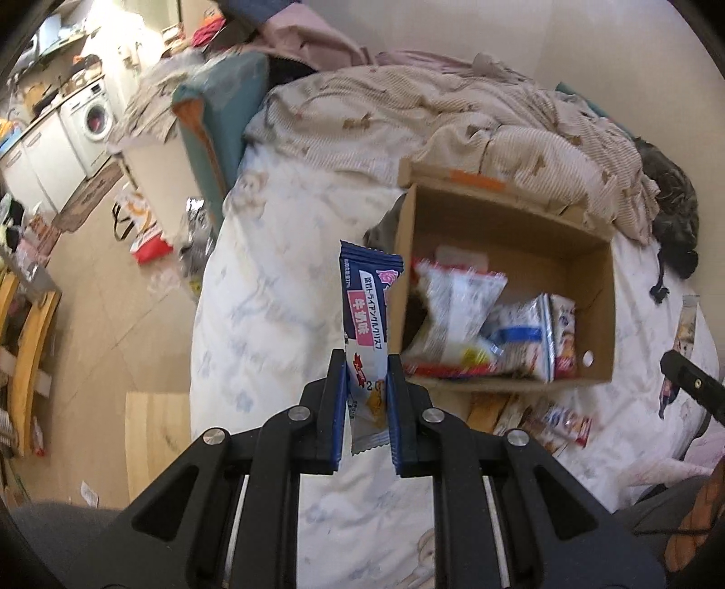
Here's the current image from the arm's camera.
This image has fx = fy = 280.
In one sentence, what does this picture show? A gripper is holding up a wrapped packet in a cluttered home, next to a box of other packets.
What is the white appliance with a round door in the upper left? A washing machine
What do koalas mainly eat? Eucalyptus leaves
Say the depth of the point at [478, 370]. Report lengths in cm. About 22.8 cm.
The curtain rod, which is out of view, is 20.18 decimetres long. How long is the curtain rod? The curtain rod is 20.18 decimetres long.
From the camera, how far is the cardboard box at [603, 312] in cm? About 25.8 cm.
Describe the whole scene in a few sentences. A black two-fingered gripper with blue pads holds a narrow packet above a bed or couch covered with a pale patterned sheet. An open box with several packets in it sits nearby, with more packets and a rumpled blanket around it. On the left is a tiled floor with household clutter, leading to a washing machine in the background.
